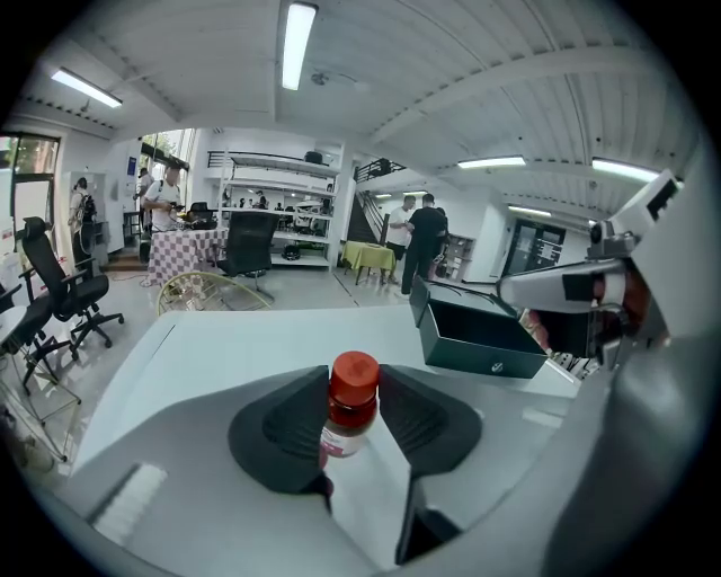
> The spot at (240, 283) closer than the spot at (363, 286)?
yes
> How far off is the spot at (420, 259) from whoever took this picture in cm?
The spot at (420, 259) sits 244cm from the camera.
> What is the depth value of the spot at (363, 295) in cm?
Looking through the camera, the spot at (363, 295) is about 253cm away.
> How much further away from here is the spot at (457, 275) than the spot at (459, 165) in cm?
The additional distance from the camera to the spot at (457, 275), beyond the spot at (459, 165), is 216cm.
> Where along the depth axis is the spot at (304, 284), counting from the camera in cm?
The z-distance from the camera to the spot at (304, 284) is 251cm.
> Tell me how far it is between the spot at (363, 286) and the spot at (457, 275). Give it in cm.
Going straight from the spot at (363, 286) to the spot at (457, 275) covers 343cm.
> Measure the spot at (363, 295) to the spot at (240, 283), straight line. Give it in cm.
Between the spot at (363, 295) and the spot at (240, 283), the distance is 179cm.
